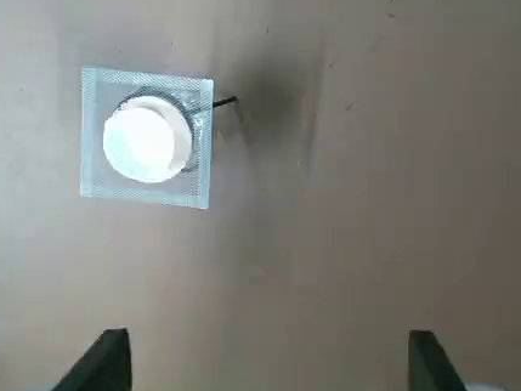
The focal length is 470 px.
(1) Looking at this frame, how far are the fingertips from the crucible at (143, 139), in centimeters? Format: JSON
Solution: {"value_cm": 31.8}
